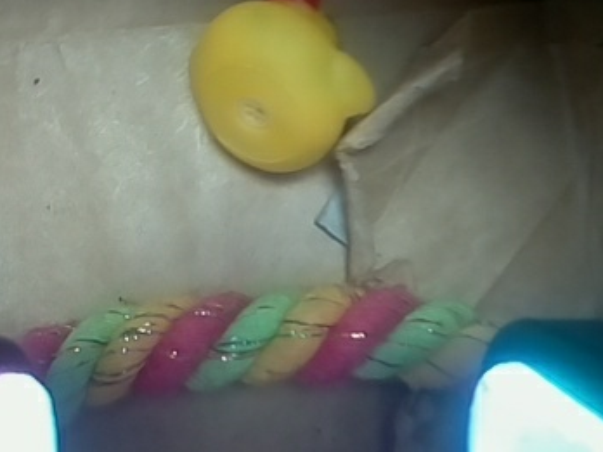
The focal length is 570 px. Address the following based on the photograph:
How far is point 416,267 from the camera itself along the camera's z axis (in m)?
0.122

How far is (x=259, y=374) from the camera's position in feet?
0.341

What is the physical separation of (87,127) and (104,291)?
3.3cm

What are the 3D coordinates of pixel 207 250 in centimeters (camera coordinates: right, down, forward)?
(-1.9, 0.5, 11.5)

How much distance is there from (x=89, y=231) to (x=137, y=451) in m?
0.044

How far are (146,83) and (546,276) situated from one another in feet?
0.307

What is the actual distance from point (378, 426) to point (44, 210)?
3.12 inches

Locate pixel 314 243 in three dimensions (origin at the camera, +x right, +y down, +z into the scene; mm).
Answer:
(3, 4, 119)

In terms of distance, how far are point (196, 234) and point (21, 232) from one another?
3.5 centimetres

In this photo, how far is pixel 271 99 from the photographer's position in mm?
104

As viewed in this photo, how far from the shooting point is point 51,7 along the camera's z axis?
0.110 meters

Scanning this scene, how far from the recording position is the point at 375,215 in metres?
0.121

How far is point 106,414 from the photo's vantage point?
110 millimetres

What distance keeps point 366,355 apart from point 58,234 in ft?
0.209

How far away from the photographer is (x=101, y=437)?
0.109 metres

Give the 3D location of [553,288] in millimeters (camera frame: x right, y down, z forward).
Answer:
(53, 13, 126)

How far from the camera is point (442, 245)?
123 millimetres

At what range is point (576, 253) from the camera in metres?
0.127
